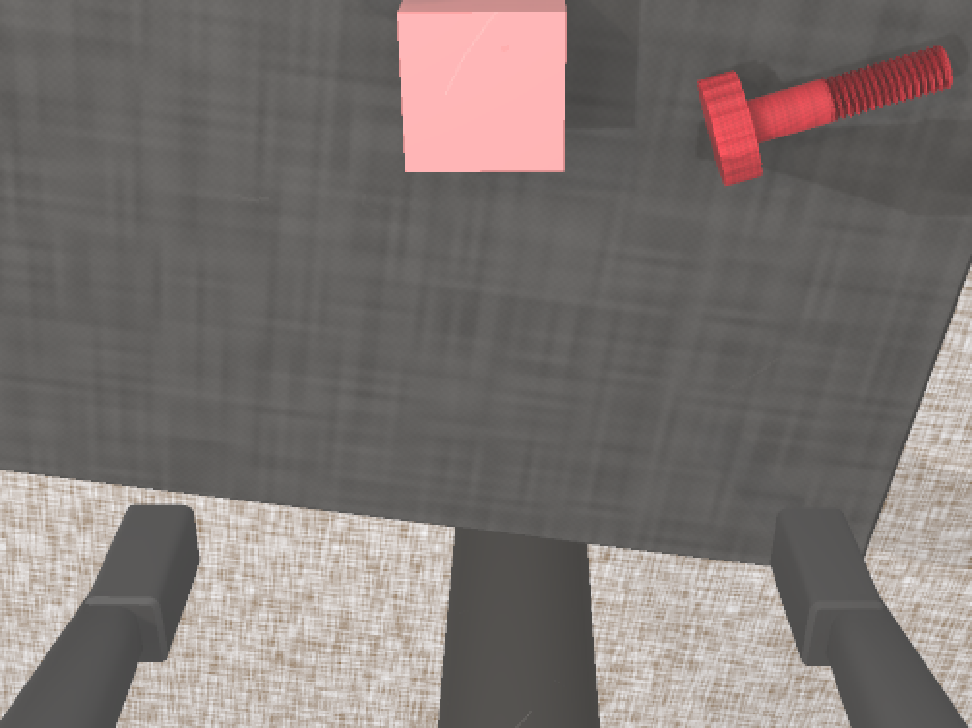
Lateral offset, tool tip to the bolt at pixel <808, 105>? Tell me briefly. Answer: Probably 2.7 inches to the right.
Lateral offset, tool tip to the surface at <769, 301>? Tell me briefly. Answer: Probably 2.8 inches to the right.
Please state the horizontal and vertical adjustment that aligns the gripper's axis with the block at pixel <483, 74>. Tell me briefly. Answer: Jog 0.0 inches to the left and 0.6 inches up.
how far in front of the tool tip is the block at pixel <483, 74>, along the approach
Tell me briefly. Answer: It's 4.8 inches.
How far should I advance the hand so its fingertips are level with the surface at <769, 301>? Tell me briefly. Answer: Around 5.9 inches to go.
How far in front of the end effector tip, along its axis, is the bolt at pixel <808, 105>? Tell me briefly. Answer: Estimated 5.3 inches.
